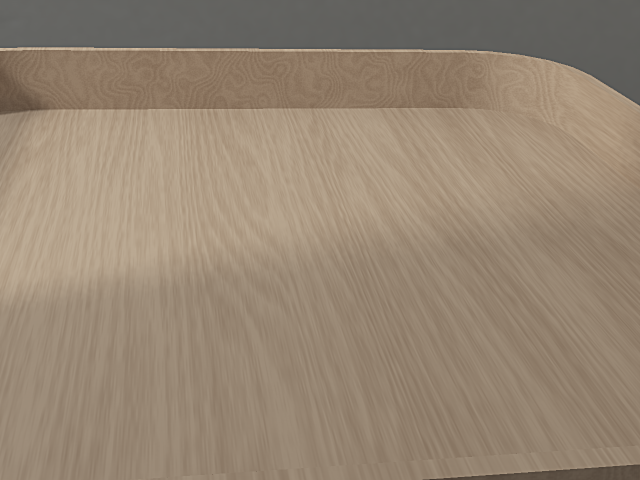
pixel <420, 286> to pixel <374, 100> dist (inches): 6.9
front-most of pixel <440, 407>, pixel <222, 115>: pixel <440, 407>
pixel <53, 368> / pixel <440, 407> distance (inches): 3.6
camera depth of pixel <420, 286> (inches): 10.4
